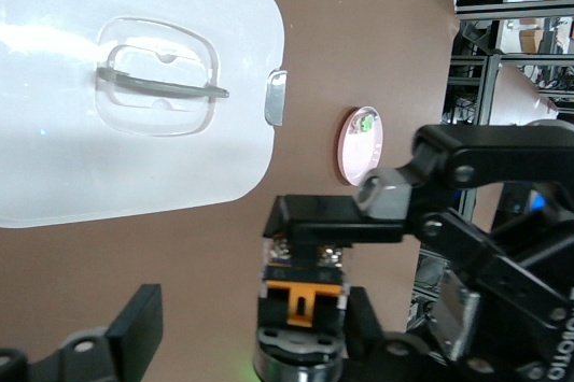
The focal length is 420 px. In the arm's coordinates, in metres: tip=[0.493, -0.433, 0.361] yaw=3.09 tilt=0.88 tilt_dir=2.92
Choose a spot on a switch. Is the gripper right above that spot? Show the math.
Switch: pixel (301, 298)
Going straight down, the gripper lands at: (250, 317)
Offset right in the image ≈ 0.013 m
Offset up in the image ≈ 0.008 m
Image right, in the arm's axes = (cos(yaw), sin(yaw)) = (cos(3.09), sin(3.09)) = (-0.999, 0.052)
Image up, in the arm's axes = (-sin(yaw), cos(yaw)) = (-0.052, -0.999)
Move = offset right × image right + offset up × image up = 0.013 × (-0.999, 0.052) + 0.008 × (-0.052, -0.999) = (-0.013, -0.007) m
Target = tip + move = (0.493, -0.433) + (-0.013, -0.007) = (0.480, -0.440) m
Distance to move = √((-0.013)² + (-0.007)²) = 0.015 m
Lined up (within 0.02 m)? 0.015 < 0.02, so yes
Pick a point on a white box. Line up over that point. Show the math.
White box: pixel (59, 155)
Going straight down, the gripper lands at: (250, 317)
Offset right in the image ≈ 0.021 m, after correcting for the viewing angle (in raw pixels, the point is left of the landing spot)
Offset up in the image ≈ 0.036 m
Image right, in the arm's axes = (cos(yaw), sin(yaw)) = (cos(3.09), sin(3.09)) = (-0.999, 0.052)
Image up, in the arm's axes = (-sin(yaw), cos(yaw)) = (-0.052, -0.999)
Move = offset right × image right + offset up × image up = 0.021 × (-0.999, 0.052) + 0.036 × (-0.052, -0.999) = (-0.023, -0.035) m
Target = tip + move = (0.493, -0.433) + (-0.023, -0.035) = (0.470, -0.468) m
Distance to move = √((-0.023)² + (-0.035)²) = 0.042 m
Lined up to begin with (within 0.02 m)? 0.042 ≥ 0.02, so no
